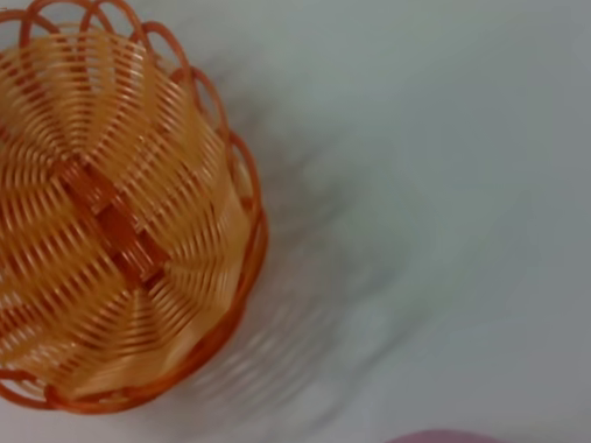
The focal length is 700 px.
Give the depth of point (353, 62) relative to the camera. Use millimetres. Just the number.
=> 288
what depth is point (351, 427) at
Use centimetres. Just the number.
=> 22.5
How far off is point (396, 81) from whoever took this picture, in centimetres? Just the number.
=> 27.8
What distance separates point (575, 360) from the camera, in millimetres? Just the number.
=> 215
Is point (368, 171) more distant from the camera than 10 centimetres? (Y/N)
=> Y
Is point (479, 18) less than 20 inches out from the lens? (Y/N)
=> Y
